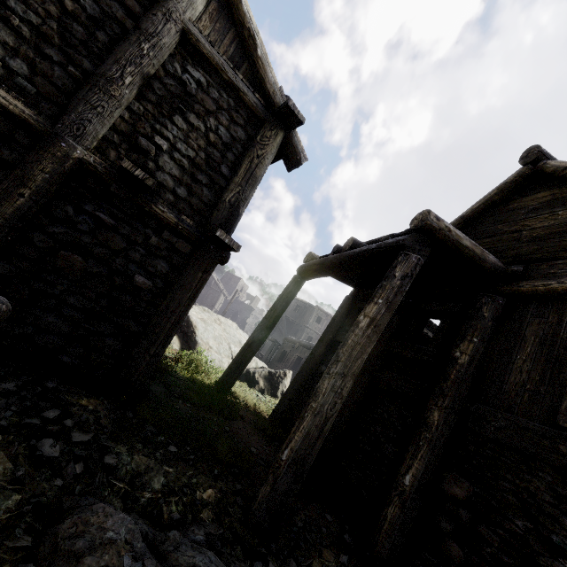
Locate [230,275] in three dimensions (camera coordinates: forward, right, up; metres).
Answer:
(65.06, -12.10, 1.93)

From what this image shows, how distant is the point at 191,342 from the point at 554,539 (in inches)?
456

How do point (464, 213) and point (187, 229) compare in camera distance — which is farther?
point (464, 213)

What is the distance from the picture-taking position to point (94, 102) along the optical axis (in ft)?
13.2

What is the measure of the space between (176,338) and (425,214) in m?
10.7

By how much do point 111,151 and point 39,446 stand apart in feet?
12.7

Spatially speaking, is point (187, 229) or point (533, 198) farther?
point (533, 198)

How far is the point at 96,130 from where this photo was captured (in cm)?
408

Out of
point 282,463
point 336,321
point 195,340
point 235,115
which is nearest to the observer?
point 282,463

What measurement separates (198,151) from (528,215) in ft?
22.0

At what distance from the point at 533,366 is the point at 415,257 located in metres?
2.32

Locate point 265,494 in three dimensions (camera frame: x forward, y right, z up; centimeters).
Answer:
(364, -23, -271)

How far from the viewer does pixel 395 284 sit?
177 inches

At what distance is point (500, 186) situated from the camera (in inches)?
259

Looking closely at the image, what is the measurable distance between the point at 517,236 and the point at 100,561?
309 inches

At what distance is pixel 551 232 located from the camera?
5320 mm

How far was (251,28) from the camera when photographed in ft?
17.5

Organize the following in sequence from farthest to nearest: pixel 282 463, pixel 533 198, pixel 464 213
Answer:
pixel 464 213, pixel 533 198, pixel 282 463

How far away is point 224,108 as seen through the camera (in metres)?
5.28

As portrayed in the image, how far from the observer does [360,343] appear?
13.8 ft

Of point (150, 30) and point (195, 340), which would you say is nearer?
point (150, 30)

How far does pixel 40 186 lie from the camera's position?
12.2ft

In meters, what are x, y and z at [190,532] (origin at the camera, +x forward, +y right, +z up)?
(2.95, -0.97, -2.60)
